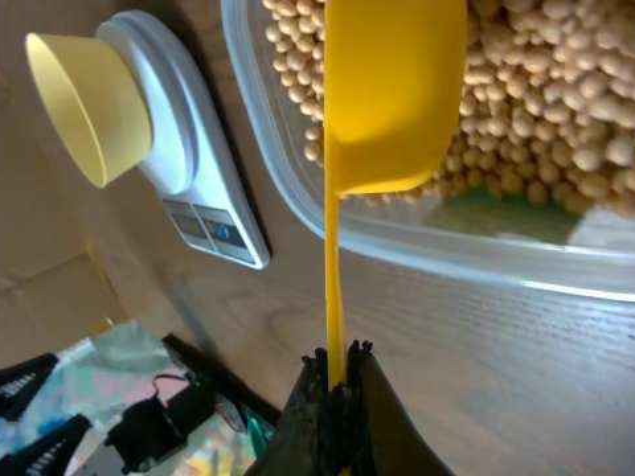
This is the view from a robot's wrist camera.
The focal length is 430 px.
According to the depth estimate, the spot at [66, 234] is 104 cm from the camera.
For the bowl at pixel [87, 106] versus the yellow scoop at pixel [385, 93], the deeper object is the bowl.
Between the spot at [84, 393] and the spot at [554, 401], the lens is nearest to the spot at [554, 401].
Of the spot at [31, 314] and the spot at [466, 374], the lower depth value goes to the spot at [466, 374].
